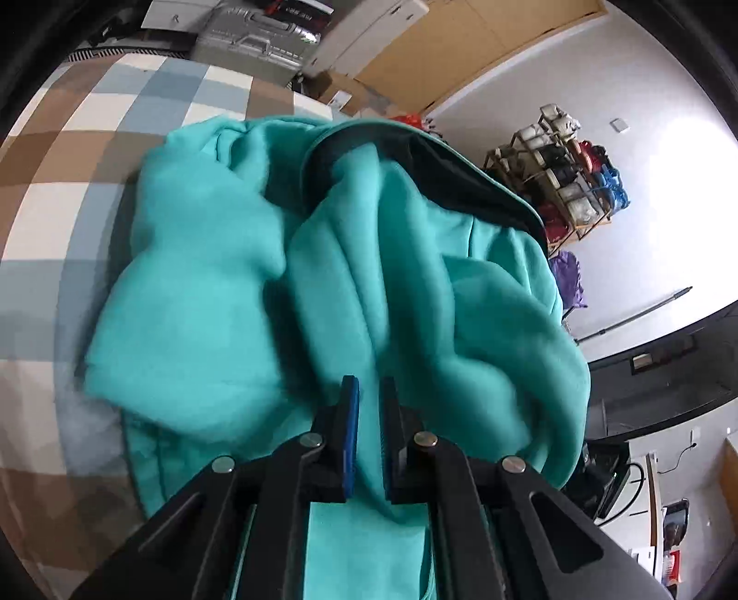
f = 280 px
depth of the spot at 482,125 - 145.0 centimeters.
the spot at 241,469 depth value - 6.6 centimeters.
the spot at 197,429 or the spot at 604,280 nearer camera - The spot at 197,429.
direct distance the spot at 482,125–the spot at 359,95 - 98.9 centimeters.
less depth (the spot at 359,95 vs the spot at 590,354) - The spot at 359,95.
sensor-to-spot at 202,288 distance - 10.8 centimeters.
